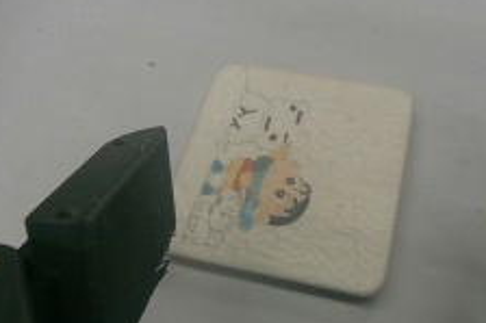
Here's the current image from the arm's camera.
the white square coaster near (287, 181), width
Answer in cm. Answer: Somewhere near 5.6 cm.
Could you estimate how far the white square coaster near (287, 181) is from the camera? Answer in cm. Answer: About 12.0 cm from the camera.
